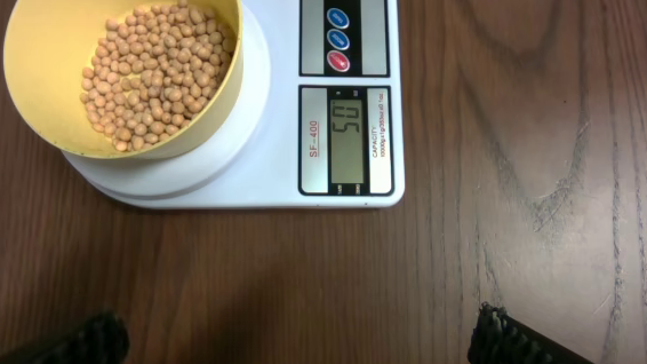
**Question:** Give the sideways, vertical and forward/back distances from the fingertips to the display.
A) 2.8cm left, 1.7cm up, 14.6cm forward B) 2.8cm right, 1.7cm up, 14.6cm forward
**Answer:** B

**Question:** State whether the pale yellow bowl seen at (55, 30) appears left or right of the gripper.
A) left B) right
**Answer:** A

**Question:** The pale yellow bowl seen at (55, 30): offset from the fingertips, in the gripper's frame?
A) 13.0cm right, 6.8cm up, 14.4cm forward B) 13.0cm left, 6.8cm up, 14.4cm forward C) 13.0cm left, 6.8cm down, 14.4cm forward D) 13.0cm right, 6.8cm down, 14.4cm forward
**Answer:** B

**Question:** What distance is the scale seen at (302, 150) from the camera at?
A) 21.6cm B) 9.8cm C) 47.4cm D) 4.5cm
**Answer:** A

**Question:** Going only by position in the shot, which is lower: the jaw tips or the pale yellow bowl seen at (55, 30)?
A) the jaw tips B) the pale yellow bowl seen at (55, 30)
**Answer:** A

